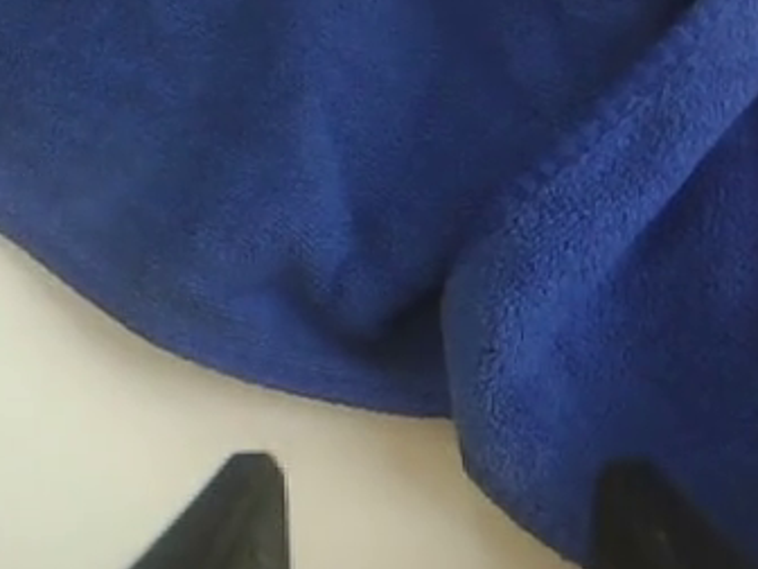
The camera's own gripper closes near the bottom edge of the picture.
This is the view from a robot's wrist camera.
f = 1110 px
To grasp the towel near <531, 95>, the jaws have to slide right.
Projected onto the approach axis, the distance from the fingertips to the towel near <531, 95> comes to 5 inches.
